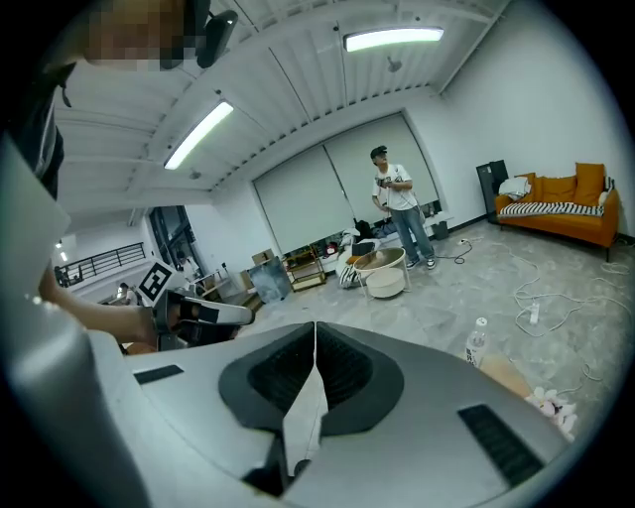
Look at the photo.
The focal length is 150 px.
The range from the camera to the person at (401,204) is 172 cm.
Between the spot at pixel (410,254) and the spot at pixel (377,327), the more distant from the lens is the spot at pixel (410,254).
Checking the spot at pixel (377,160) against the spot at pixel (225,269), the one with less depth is the spot at pixel (377,160).
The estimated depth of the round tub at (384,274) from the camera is 171 cm.
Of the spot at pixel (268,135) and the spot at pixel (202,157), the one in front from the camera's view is the spot at pixel (202,157).
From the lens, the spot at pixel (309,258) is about 307 cm away.
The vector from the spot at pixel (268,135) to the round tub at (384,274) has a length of 299 cm.
